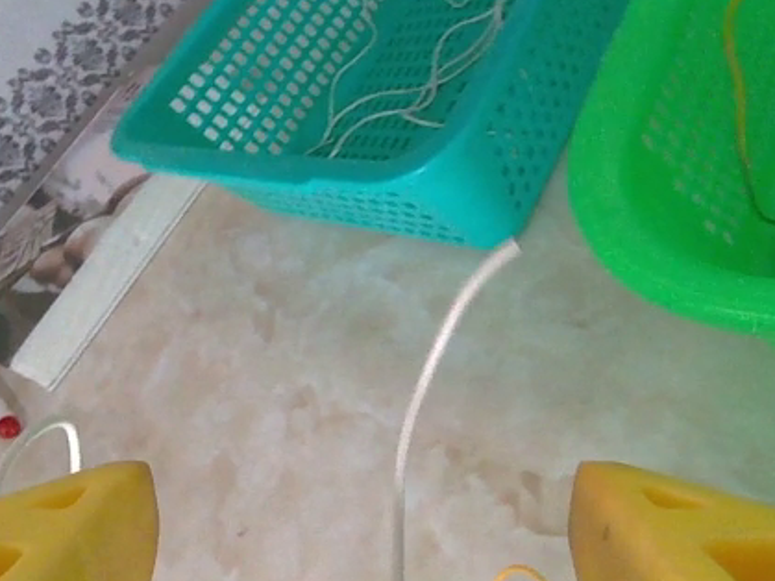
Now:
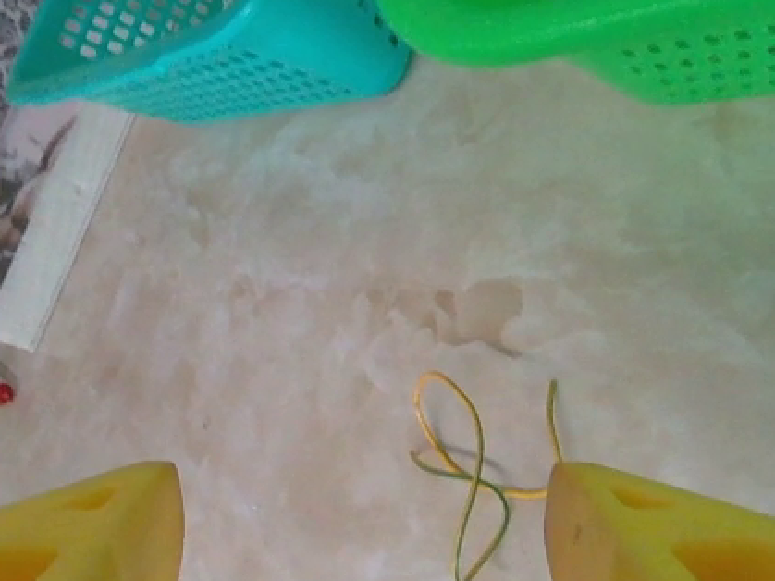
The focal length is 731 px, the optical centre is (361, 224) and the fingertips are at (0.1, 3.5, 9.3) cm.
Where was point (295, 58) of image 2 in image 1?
[432, 208]
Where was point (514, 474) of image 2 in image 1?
out of view
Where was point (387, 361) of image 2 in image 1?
[459, 527]
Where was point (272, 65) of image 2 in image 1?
[404, 205]
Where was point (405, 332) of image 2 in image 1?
[484, 502]
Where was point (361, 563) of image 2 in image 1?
out of view
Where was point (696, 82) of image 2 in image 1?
out of view
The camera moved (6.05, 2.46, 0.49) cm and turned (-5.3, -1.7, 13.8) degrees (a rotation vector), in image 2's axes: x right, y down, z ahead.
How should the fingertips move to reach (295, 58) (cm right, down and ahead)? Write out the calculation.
Match in image 1: (432, 208)
Lens distortion: small
With the camera's turn undone = (432, 208) rotated by (5.3, 1.7, -13.8) degrees = (440, 121)
Parallax in x = 440 - 295 = 145 px
Pixels from centre = 440 - 361 = 79 px
Depth = (focal length · move right - pixels from centre · move ahead) / parallax = (731 · 6.05 - 79 · 0.49) / 145 = (4422.55 - 38.71) / 145 = 4383.84 / 145 = 30.2 cm
Right of the camera = (x - centre x) · depth / focal length = (295 - 361) · 30.2 / 731 = -2.7 cm
Down from the camera = (y - centre y) · depth / focal length = (58 - 224) · 30.2 / 731 = -6.9 cm
Offset = (right, down, depth) - fingertips = (-2.7, -6.9, 30.2) - (0.1, 3.5, 9.3) = (-2.8, -10.4, 20.9) cm
Between the fingers? no
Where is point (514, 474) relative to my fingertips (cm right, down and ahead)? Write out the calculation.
Match in image 1: out of view, so can't triangulate
Depth ≈ 23.1 cm
Right of the camera = (x - centre x) · depth / focal length = (514 - 361) · 23.1 / 731 = 4.8 cm
Down from the camera = (y - centre y) · depth / focal length = (474 - 224) · 23.1 / 731 = 7.9 cm
Offset = (right, down, depth) - fingertips = (4.8, 7.9, 23.1) - (0.1, 3.5, 9.3) = (4.7, 4.4, 13.8) cm
Between the fingers? no
